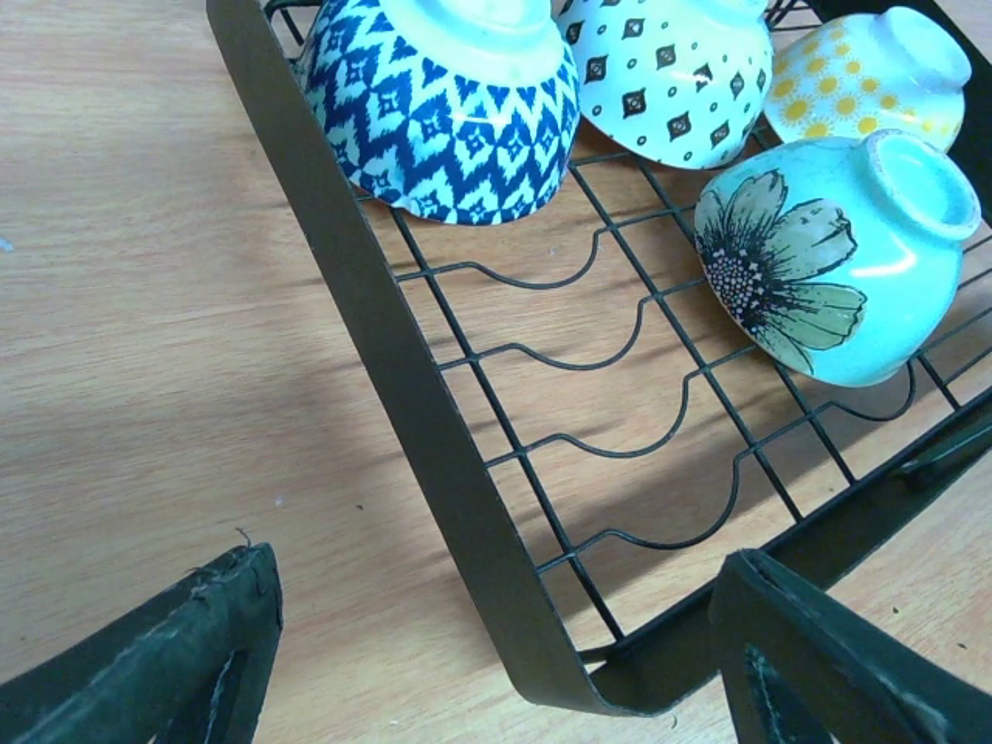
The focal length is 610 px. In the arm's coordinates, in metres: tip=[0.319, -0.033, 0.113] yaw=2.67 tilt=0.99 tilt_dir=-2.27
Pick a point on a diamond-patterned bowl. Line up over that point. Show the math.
Diamond-patterned bowl: at (665, 79)
Where the gripper would land: (382, 636)
Offset right in the image ≈ 0.087 m
Offset up in the image ≈ 0.214 m
Image right, in the arm's axes = (cos(yaw), sin(yaw)) = (cos(2.67), sin(2.67)) = (-0.891, 0.454)
Image up, in the arm's axes = (-sin(yaw), cos(yaw)) = (-0.454, -0.891)
Move = offset right × image right + offset up × image up = 0.087 × (-0.891, 0.454) + 0.214 × (-0.454, -0.891) = (-0.175, -0.151) m
New position = tip + move = (0.319, -0.033) + (-0.175, -0.151) = (0.144, -0.184) m
Length of the move = √((-0.175)² + (-0.151)²) = 0.231 m
Lined up before the move (within 0.02 m)? 0.231 ≥ 0.02, so no
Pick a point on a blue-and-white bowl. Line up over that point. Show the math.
Blue-and-white bowl: at (440, 93)
Where the gripper would land: (382, 636)
Offset right in the image ≈ -0.009 m (as if seen from straight overhead; perspective puts the point's pixel right of the landing spot)
Offset up in the image ≈ 0.156 m
Image right, in the arm's axes = (cos(yaw), sin(yaw)) = (cos(2.67), sin(2.67)) = (-0.891, 0.454)
Image up, in the arm's axes = (-sin(yaw), cos(yaw)) = (-0.454, -0.891)
Move = offset right × image right + offset up × image up = -0.009 × (-0.891, 0.454) + 0.156 × (-0.454, -0.891) = (-0.063, -0.143) m
New position = tip + move = (0.319, -0.033) + (-0.063, -0.143) = (0.256, -0.176) m
Length of the move = √((-0.063)² + (-0.143)²) = 0.156 m
Lined up before the move (within 0.02 m)? 0.156 ≥ 0.02, so no
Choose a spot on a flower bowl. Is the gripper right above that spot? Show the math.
Flower bowl: at (822, 256)
Where the gripper would land: (382, 636)
Offset right in the image ≈ 0.142 m
Offset up in the image ≈ 0.133 m
Image right, in the arm's axes = (cos(yaw), sin(yaw)) = (cos(2.67), sin(2.67)) = (-0.891, 0.454)
Image up, in the arm's axes = (-sin(yaw), cos(yaw)) = (-0.454, -0.891)
Move = offset right × image right + offset up × image up = 0.142 × (-0.891, 0.454) + 0.133 × (-0.454, -0.891) = (-0.187, -0.054) m
New position = tip + move = (0.319, -0.033) + (-0.187, -0.054) = (0.132, -0.087) m
Length of the move = √((-0.187)² + (-0.054)²) = 0.195 m
Lined up (within 0.02 m)? 0.195 ≥ 0.02, so no
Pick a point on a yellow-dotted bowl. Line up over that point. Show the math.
Yellow-dotted bowl: at (853, 70)
Where the gripper would land: (382, 636)
Offset right in the image ≈ 0.198 m
Offset up in the image ≈ 0.263 m
Image right, in the arm's axes = (cos(yaw), sin(yaw)) = (cos(2.67), sin(2.67)) = (-0.891, 0.454)
Image up, in the arm's axes = (-sin(yaw), cos(yaw)) = (-0.454, -0.891)
Move = offset right × image right + offset up × image up = 0.198 × (-0.891, 0.454) + 0.263 × (-0.454, -0.891) = (-0.296, -0.144) m
New position = tip + move = (0.319, -0.033) + (-0.296, -0.144) = (0.023, -0.177) m
Length of the move = √((-0.296)² + (-0.144)²) = 0.329 m
Lined up before the move (within 0.02 m)? 0.329 ≥ 0.02, so no
